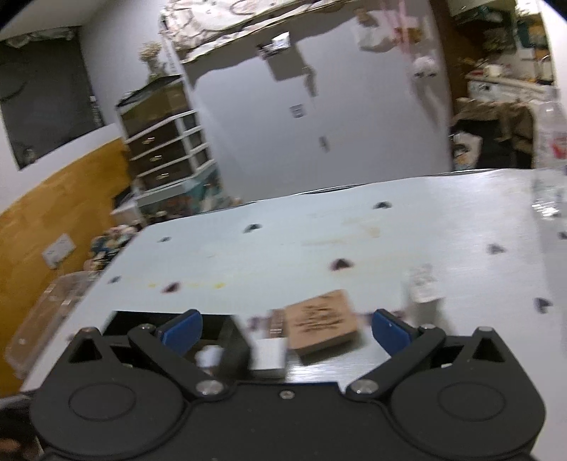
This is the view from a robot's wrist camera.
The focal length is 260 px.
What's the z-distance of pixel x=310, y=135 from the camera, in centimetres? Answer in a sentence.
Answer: Pixel x=310, y=135 sits about 110.6 centimeters away.
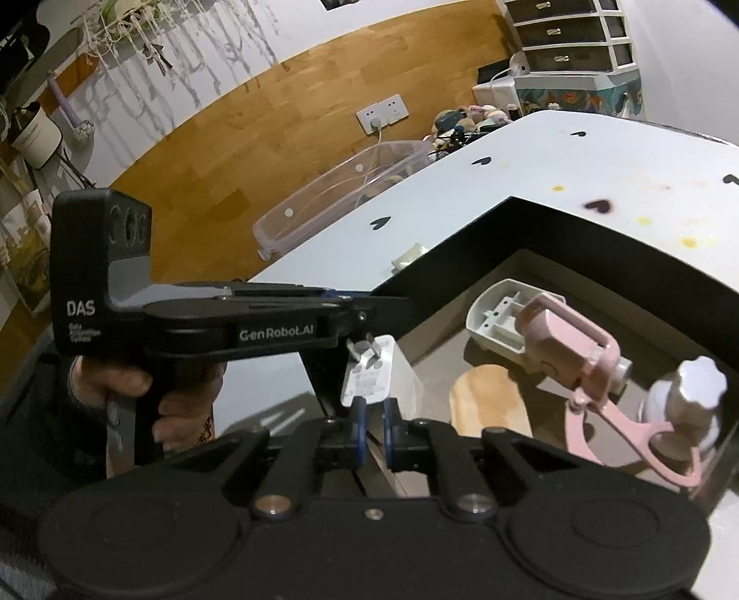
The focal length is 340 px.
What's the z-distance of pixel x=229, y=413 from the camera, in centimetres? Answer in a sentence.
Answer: Pixel x=229, y=413 sits about 29.3 centimeters away.
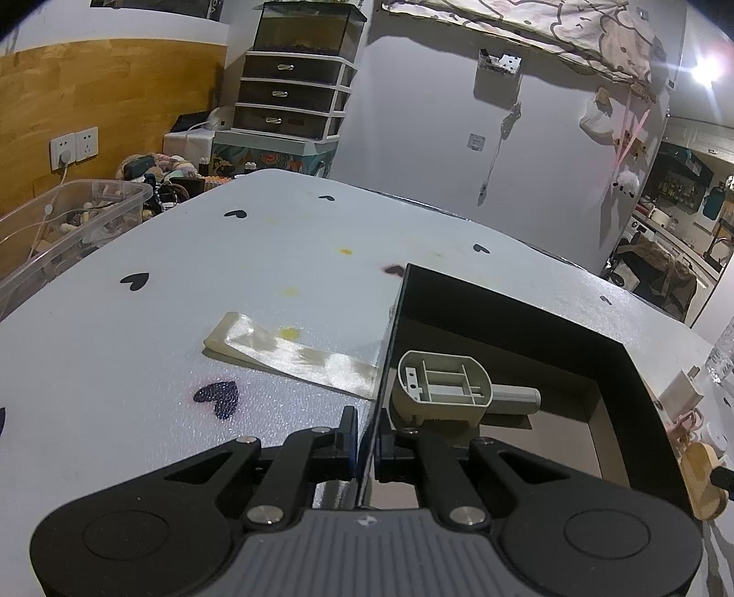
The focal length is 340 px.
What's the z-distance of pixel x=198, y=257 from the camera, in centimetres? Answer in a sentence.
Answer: Pixel x=198, y=257 sits about 30.5 centimeters away.
